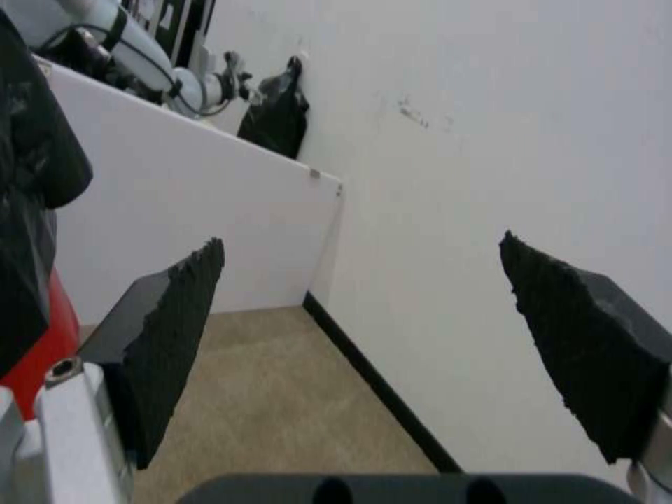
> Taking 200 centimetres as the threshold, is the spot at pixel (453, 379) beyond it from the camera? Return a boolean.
False
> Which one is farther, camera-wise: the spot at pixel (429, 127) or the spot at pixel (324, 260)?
spot at pixel (324, 260)
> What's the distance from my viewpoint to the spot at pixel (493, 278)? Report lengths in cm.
92.5
